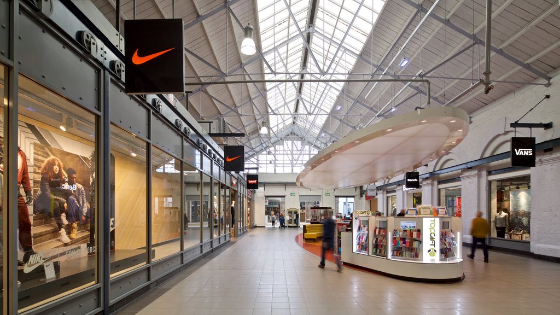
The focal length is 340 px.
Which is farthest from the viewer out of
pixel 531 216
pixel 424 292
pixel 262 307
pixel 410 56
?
pixel 410 56

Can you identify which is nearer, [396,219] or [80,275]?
[80,275]

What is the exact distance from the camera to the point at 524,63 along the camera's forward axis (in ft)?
36.0

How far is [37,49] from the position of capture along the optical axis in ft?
11.1

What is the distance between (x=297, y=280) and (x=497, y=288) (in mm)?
4004

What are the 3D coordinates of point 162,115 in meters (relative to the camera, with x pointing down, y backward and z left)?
(-0.86, -7.02, 2.41)

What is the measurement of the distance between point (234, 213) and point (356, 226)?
11.0 metres

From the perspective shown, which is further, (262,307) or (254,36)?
(254,36)

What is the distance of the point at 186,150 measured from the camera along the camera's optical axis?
356 inches

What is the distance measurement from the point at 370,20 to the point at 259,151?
71.7ft

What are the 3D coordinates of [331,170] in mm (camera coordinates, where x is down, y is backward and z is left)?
(450, -11516, -1735)

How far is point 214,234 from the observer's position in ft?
41.3

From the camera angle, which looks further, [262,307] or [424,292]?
[424,292]

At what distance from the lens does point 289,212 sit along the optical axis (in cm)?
3244

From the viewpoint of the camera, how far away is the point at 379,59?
15859 millimetres

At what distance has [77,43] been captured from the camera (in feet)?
13.1

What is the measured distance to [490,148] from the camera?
1362 cm

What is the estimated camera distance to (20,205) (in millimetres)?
3209

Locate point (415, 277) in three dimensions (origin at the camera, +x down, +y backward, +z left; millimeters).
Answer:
(2588, -7395, -2918)

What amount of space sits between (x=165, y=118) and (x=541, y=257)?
11.8 metres

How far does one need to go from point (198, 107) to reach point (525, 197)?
15.3 meters

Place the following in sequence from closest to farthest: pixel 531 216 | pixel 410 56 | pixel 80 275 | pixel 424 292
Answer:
pixel 80 275 < pixel 424 292 < pixel 531 216 < pixel 410 56

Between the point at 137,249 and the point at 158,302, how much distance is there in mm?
997
